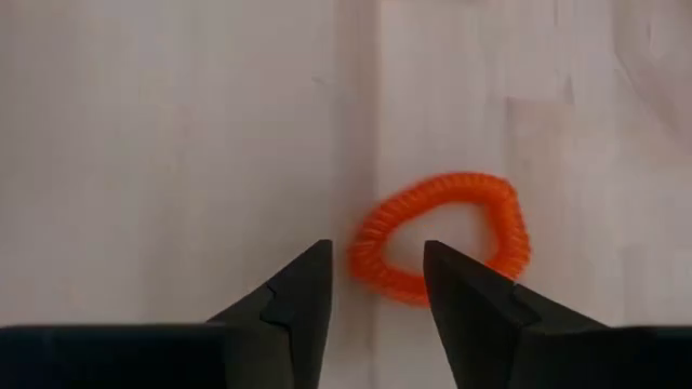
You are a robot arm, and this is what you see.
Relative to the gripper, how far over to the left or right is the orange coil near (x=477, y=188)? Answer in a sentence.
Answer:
Measured sideways from the fingers, the position of the orange coil near (x=477, y=188) is 3.1 centimeters to the right.
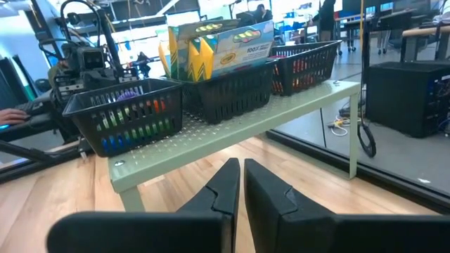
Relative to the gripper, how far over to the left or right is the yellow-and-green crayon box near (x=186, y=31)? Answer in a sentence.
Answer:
Measured sideways from the fingers, the position of the yellow-and-green crayon box near (x=186, y=31) is 4.9 centimeters to the left.
